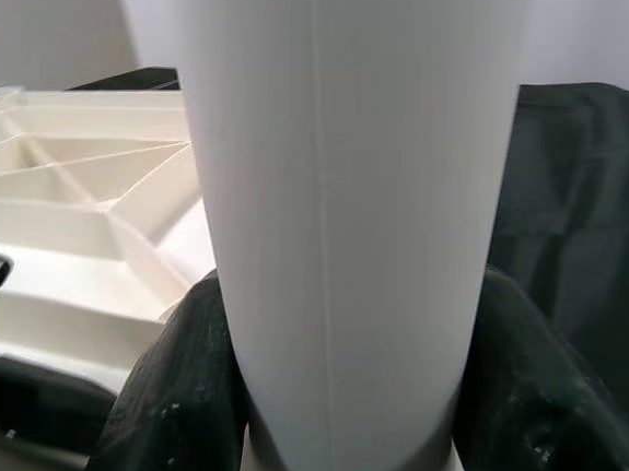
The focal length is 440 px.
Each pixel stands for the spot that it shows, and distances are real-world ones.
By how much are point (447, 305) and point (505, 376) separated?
0.013 metres

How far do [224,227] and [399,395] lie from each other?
1.22 inches

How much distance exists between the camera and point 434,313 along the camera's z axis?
0.054m

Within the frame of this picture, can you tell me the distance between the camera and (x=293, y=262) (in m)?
0.053

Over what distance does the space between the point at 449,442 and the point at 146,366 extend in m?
0.046

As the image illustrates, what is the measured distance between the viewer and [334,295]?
0.174 feet

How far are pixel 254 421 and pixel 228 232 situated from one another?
29mm

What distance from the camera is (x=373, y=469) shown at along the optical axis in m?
0.061

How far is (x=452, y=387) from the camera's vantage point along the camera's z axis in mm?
62

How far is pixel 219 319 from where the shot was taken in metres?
0.062

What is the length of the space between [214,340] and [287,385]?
0.011 meters

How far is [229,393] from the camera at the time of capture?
0.059 m

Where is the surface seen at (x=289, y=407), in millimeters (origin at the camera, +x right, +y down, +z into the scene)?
(-3, 23, 60)

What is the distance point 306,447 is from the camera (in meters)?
0.061

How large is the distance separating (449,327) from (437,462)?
0.024m

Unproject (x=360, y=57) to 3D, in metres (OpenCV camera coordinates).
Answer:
(0.005, -0.021, 0.052)

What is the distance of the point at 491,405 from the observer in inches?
2.33

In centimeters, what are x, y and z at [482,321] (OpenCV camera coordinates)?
(2.4, 1.2, 6.3)
